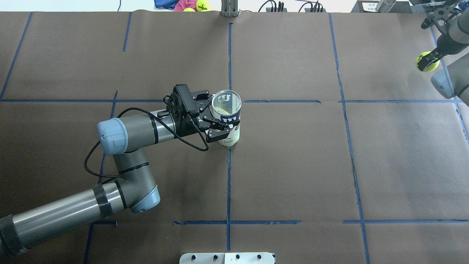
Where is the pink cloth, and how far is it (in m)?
(181, 5), 1.160 m
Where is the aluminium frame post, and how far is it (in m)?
(229, 8), 0.990 m
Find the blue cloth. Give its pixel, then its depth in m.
(169, 4), 1.175 m
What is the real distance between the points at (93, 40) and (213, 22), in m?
0.47
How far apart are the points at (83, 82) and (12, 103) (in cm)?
24.3
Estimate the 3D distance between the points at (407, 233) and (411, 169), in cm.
19.9
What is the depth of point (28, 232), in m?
0.51
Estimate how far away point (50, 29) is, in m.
1.00
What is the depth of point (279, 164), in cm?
81.9
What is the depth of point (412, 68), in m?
0.94
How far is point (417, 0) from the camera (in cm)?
119.3
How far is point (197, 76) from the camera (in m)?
0.93
